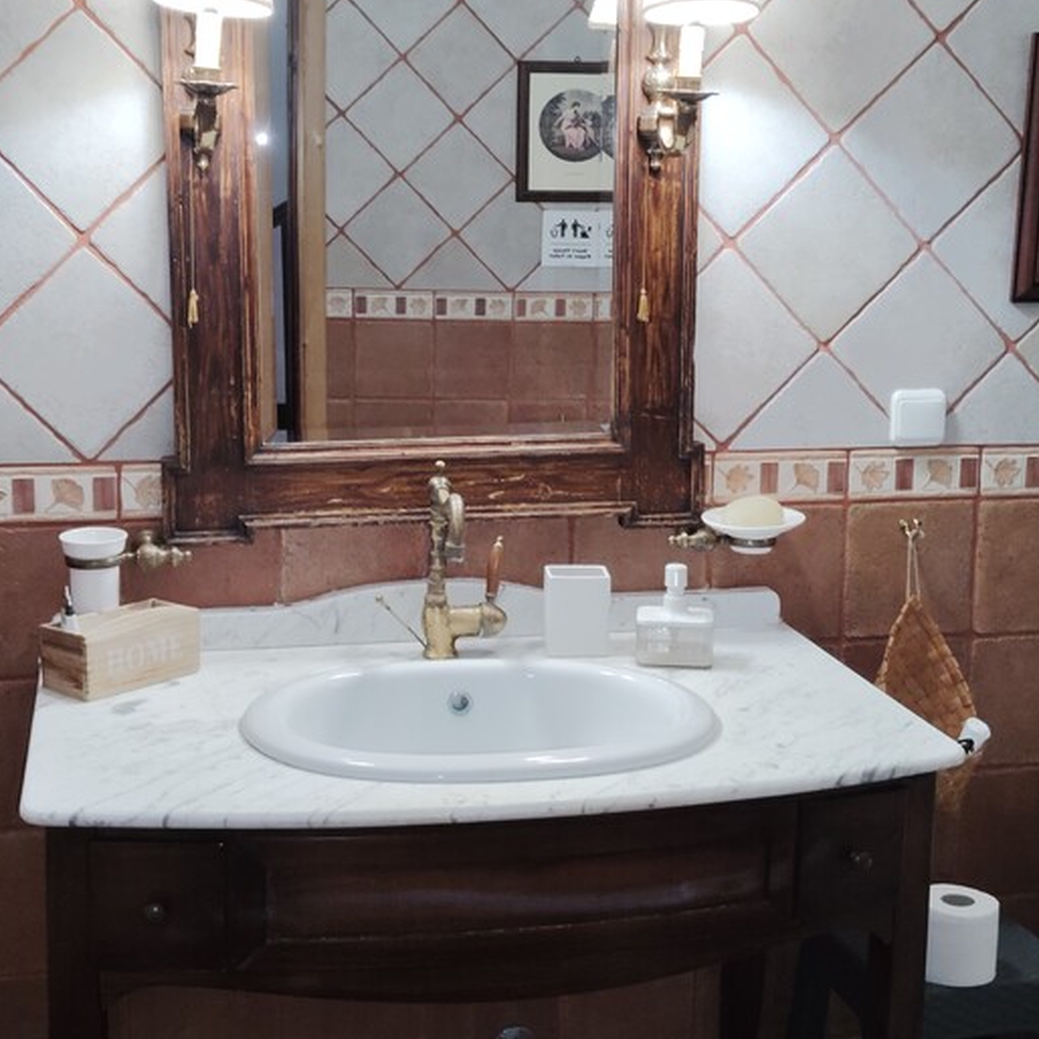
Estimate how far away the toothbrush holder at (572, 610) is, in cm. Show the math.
Edges: (576, 564), (576, 657)
Physical span ≈ 12.3 cm
Apparent span = 657 − 564 = 93 px
Focal length ≈ 1670 px
Distance = focal length × physical span ÷ apparent span = 1670 × 12.3 ÷ 93 = 220.9 cm
